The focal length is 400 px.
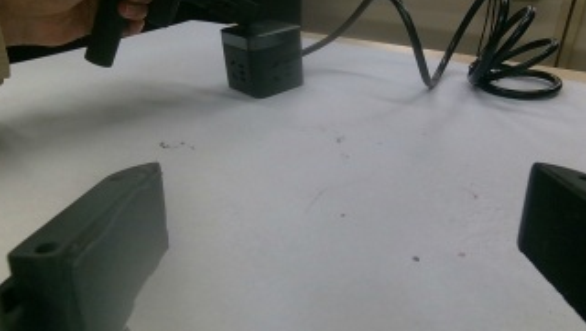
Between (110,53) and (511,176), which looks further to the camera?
(110,53)

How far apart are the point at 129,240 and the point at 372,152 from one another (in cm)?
21.5

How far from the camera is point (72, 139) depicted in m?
0.318

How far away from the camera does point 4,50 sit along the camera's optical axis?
28.0 cm

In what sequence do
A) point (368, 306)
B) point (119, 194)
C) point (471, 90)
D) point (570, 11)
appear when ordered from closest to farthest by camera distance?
point (119, 194) → point (368, 306) → point (471, 90) → point (570, 11)

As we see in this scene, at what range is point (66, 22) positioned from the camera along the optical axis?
32.2 cm

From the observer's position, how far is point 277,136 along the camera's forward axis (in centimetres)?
30.2

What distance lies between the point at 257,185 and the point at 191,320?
3.84 inches

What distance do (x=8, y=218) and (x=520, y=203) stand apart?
292 millimetres

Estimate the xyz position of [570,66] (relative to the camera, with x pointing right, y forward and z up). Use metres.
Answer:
(0.942, 1.304, 0.336)

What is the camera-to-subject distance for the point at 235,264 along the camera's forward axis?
0.633 feet

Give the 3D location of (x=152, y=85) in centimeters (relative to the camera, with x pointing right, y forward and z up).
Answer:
(-14.6, 41.7, 8.4)

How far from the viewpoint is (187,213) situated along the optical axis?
0.228 m

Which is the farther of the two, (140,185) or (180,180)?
(180,180)

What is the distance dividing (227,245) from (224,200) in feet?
0.130

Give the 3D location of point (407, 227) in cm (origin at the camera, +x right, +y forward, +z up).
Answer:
(5.9, 20.6, -3.2)

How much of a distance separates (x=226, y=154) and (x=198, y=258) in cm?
10.0

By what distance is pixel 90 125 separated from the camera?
340 millimetres

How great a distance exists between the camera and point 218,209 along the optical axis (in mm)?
230

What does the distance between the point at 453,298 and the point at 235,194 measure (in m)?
0.132

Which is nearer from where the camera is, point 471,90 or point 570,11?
point 471,90

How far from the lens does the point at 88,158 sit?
291mm

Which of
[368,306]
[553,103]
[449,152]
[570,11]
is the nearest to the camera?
[368,306]
